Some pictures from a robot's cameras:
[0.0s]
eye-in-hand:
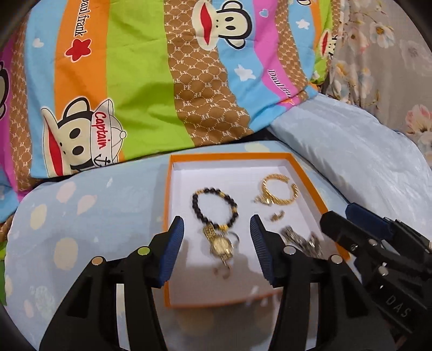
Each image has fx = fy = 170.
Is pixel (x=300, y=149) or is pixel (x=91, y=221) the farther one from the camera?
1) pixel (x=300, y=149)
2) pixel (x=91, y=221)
1)
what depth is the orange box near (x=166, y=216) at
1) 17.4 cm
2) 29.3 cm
1)
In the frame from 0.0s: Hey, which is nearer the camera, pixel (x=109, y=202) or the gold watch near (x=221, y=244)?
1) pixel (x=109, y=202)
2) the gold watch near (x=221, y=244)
2)
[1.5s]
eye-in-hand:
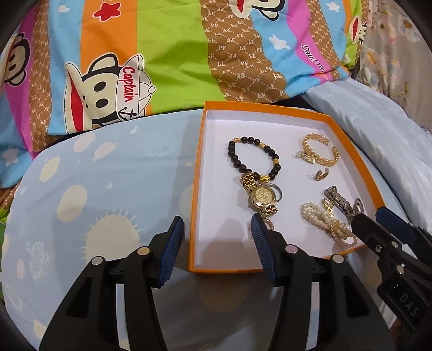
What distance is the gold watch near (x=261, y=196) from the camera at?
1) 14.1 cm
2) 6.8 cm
1)
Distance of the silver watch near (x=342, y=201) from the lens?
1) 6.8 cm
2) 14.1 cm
2)
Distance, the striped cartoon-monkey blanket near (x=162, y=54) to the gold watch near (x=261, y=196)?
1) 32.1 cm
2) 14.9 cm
1)
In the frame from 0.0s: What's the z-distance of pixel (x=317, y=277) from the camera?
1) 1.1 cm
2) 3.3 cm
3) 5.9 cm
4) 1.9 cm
3)
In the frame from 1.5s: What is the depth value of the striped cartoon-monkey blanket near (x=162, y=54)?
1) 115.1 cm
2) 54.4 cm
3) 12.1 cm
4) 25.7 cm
4)
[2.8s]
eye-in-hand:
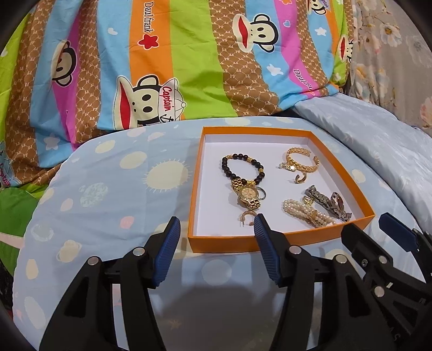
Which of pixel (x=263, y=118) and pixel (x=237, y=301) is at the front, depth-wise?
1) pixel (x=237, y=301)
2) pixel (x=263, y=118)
1)
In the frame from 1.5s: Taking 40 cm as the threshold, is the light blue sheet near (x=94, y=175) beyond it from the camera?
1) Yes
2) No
2)
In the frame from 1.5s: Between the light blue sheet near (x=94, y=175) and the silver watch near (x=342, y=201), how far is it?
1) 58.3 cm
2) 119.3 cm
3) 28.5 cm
3)
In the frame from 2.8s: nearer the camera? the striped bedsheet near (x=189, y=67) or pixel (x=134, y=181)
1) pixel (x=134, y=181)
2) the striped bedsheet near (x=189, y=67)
1)
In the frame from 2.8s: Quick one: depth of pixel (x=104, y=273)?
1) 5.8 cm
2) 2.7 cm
1)
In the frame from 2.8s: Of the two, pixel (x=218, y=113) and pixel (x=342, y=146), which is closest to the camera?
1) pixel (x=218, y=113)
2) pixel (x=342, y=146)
2)
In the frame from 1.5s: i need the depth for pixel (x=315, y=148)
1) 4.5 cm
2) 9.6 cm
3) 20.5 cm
3)
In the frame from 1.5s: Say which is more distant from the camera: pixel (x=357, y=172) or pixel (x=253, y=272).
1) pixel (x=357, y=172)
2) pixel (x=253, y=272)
1)
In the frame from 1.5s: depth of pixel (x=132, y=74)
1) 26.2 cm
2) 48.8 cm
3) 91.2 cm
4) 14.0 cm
1)
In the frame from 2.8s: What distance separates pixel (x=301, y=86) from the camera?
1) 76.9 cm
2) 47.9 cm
2)
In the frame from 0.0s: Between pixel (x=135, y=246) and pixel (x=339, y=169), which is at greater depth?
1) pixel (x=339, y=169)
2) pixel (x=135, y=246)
1)
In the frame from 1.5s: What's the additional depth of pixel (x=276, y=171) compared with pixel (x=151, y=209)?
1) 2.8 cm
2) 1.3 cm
1)
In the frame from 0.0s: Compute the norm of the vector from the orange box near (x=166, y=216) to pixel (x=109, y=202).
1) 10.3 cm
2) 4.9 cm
1)
